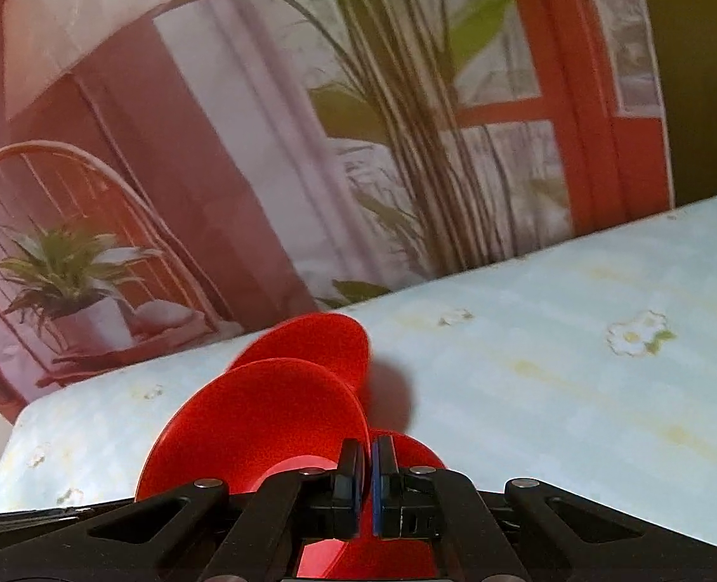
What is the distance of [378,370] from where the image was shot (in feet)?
1.159

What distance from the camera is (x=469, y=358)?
324mm

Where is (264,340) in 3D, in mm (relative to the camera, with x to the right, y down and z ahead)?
(-71, 36, 353)

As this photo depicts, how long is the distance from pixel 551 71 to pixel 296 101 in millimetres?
217

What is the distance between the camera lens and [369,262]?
1.621 ft

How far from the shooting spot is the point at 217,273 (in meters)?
0.531

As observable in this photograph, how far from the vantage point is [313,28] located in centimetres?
34.9

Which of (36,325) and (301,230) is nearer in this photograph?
(301,230)

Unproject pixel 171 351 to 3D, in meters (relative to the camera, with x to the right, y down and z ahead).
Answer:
(-0.259, 0.080, 0.621)

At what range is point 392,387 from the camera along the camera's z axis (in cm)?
33.3

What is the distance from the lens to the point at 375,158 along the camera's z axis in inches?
16.44

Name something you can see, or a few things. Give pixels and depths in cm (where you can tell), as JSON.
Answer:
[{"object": "red bowl", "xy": [259, 420]}, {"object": "cloth", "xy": [640, 402], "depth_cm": 23.5}]

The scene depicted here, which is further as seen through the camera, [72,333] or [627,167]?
[72,333]

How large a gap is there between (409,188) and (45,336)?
0.603 metres

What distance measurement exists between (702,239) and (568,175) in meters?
0.132

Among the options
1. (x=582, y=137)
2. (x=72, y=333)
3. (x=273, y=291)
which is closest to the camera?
(x=582, y=137)

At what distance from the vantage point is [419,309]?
1.293 feet

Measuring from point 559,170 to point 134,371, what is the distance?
504 mm
